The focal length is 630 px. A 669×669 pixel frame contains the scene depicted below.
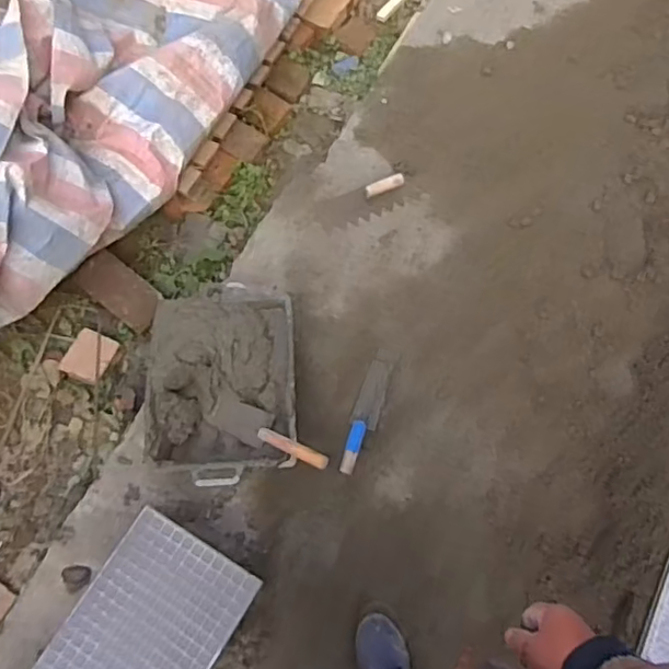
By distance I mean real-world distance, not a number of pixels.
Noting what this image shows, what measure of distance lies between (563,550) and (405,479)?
1.254 feet

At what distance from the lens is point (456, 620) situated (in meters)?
1.351

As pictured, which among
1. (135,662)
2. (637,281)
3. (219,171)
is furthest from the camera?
(219,171)

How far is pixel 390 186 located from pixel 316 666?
115.4cm

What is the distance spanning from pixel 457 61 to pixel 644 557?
55.63 inches

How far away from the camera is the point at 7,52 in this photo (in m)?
1.379

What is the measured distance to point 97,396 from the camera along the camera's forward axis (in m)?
1.577

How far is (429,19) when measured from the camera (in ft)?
6.265

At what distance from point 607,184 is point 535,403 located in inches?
26.75

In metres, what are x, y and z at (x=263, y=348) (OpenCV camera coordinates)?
(-0.162, 0.032, 1.481)

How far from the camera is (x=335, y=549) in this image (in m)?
1.391

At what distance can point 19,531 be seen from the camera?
1.476 meters

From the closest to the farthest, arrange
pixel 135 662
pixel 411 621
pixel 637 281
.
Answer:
pixel 135 662 → pixel 411 621 → pixel 637 281

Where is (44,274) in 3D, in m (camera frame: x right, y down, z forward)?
(-0.653, -0.138, 1.462)

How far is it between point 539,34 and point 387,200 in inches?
30.20

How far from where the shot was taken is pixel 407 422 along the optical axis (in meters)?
1.497

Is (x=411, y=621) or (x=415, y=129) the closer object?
(x=411, y=621)

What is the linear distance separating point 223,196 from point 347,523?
3.094 feet

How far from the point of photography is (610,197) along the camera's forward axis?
1684mm

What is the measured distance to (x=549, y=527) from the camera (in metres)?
1.411

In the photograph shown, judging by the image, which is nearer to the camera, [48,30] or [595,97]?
[48,30]

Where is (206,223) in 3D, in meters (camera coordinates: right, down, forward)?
(-0.346, -0.305, 1.740)

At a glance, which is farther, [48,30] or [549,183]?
[549,183]
